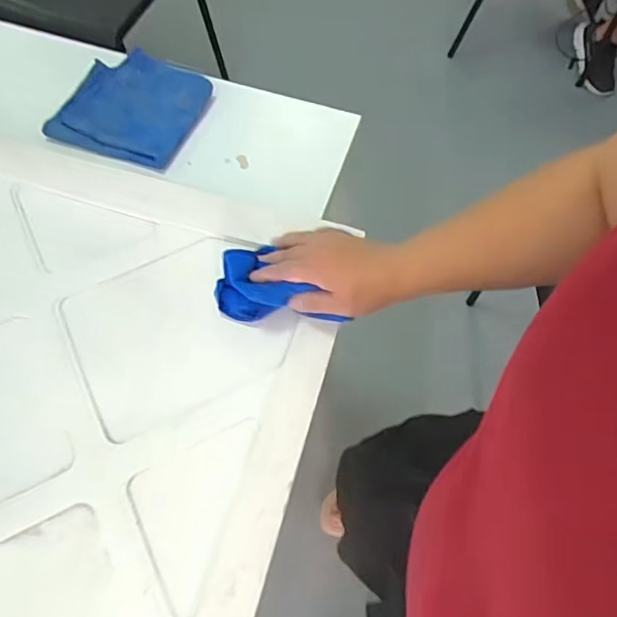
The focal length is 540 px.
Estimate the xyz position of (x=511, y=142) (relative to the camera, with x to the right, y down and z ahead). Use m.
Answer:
(0.751, -0.613, 2.002)

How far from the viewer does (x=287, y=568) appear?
3.751 feet

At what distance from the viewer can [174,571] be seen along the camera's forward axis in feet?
1.381

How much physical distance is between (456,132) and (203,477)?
184.1cm

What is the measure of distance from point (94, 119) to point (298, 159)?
0.252 meters

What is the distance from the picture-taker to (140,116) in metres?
0.657

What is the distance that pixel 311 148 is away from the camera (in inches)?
27.58

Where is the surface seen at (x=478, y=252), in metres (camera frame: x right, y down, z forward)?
(0.131, -0.043, 0.417)

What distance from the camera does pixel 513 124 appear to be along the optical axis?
1950 mm

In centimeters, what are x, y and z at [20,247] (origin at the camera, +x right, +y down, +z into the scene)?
(-29.3, -6.2, 55.1)

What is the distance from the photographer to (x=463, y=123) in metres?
1.965

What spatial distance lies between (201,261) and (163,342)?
93mm

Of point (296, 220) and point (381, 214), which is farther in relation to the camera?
point (381, 214)

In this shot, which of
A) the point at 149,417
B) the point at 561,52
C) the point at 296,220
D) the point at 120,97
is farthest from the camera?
the point at 561,52

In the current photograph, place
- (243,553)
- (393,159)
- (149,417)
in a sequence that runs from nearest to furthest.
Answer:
(243,553) → (149,417) → (393,159)

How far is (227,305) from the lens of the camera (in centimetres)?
52.7

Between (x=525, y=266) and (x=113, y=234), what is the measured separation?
1.312 feet

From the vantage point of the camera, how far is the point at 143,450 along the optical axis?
18.32 inches

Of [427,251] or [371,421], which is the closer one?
[427,251]

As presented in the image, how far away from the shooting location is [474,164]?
2067 mm

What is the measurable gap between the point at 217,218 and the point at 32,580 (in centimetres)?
35.8

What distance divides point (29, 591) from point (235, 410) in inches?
8.09

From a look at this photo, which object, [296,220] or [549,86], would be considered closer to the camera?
[296,220]
